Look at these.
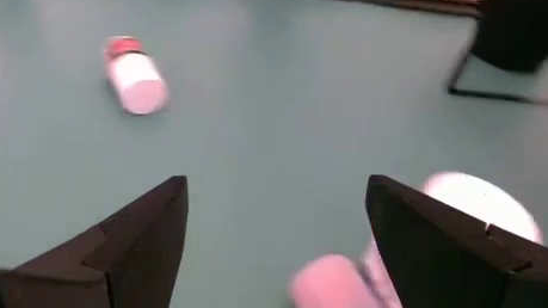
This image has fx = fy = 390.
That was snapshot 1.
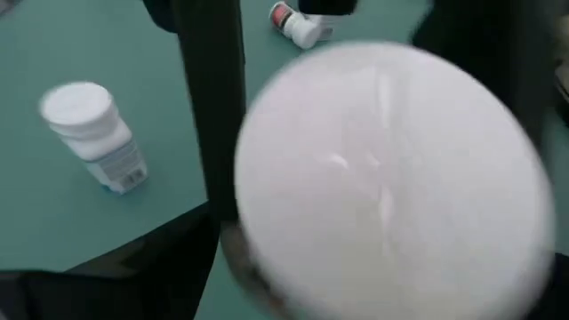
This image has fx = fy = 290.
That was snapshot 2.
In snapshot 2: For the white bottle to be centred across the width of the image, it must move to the right.
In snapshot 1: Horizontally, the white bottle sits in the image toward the left.
